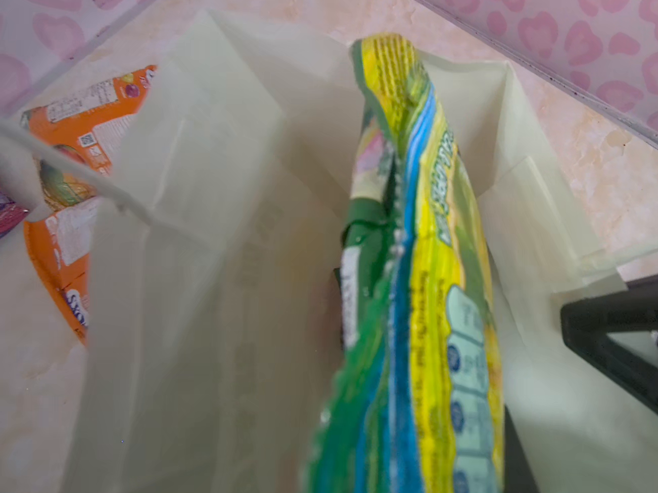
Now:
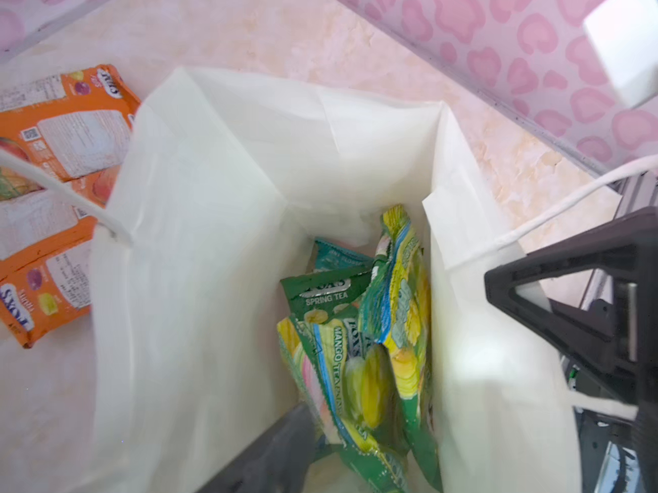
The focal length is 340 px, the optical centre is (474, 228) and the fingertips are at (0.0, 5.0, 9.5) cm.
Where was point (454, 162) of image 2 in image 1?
[520, 146]
